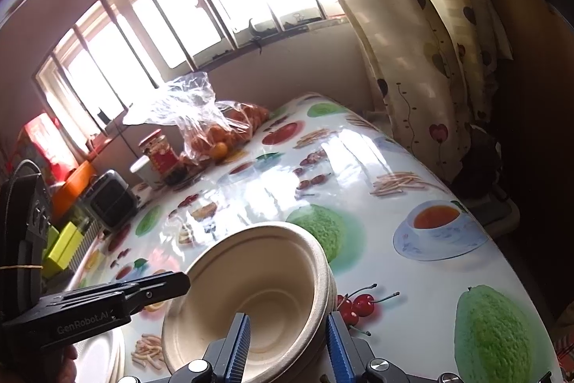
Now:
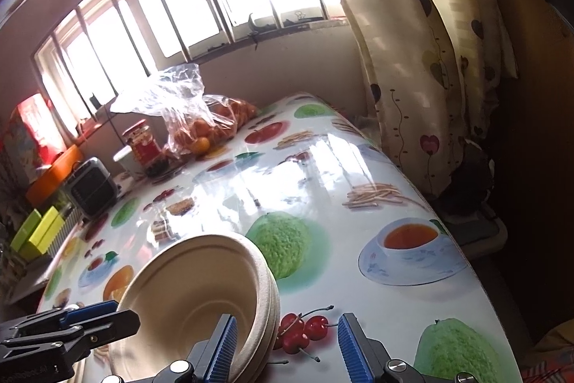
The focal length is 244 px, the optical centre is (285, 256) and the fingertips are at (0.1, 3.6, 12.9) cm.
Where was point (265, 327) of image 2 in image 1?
[326, 306]
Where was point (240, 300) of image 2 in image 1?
[291, 286]
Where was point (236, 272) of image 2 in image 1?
[288, 259]
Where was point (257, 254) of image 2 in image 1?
[309, 237]
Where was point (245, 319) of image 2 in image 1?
[298, 303]
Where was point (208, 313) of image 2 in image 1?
[256, 302]
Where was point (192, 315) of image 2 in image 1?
[242, 307]
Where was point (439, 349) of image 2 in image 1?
[474, 313]
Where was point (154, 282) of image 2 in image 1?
[203, 278]
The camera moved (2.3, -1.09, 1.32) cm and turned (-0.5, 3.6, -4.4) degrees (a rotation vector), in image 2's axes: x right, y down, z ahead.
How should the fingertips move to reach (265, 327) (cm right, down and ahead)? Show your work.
Same point in image 1: (326, 306)
Lens distortion: small
Corrected for the turn = (326, 306) rotated by (0.5, -3.6, 4.4) degrees = (307, 306)
Parallax in x = 307 - 265 = 42 px
Pixels from centre = 307 - 285 = 22 px
Depth = (focal length × move right - pixels from centre × move ahead) / parallax = (244 × 2.3 - 22 × 1.32) / 42 = (561.2 - 29.04) / 42 = 532.16 / 42 = 12.7 cm
Right of the camera = (x - centre x) × depth / focal length = (265 - 285) × 12.7 / 244 = -1.0 cm
Down from the camera = (y - centre y) × depth / focal length = (327 - 256) × 12.7 / 244 = 3.7 cm
From the fingertips = (right, down, depth) - fingertips = (-1.0, 3.7, 12.7) - (0.1, 3.6, 12.9) = (-1.1, 0.1, -0.2) cm
Is that point where the fingertips would close? yes
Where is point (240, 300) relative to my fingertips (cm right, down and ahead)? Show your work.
Same point in image 1: (291, 286)
Lens distortion: small
Corrected for the turn = (291, 286) rotated by (0.5, -3.6, 4.4) degrees = (273, 284)
Parallax in x = 273 - 240 = 33 px
Pixels from centre = 273 - 285 = -12 px
Depth = (focal length × move right - pixels from centre × move ahead) / parallax = (244 × 2.3 - (-12) × 1.32) / 33 = (561.2 - (-15.84)) / 33 = 577.04 / 33 = 17.5 cm
Right of the camera = (x - centre x) × depth / focal length = (240 - 285) × 17.5 / 244 = -3.2 cm
Down from the camera = (y - centre y) × depth / focal length = (300 - 256) × 17.5 / 244 = 3.2 cm
From the fingertips = (right, down, depth) - fingertips = (-3.2, 3.2, 17.5) - (0.1, 3.6, 12.9) = (-3.3, -0.4, 4.6) cm
Is that point where the fingertips would close? no
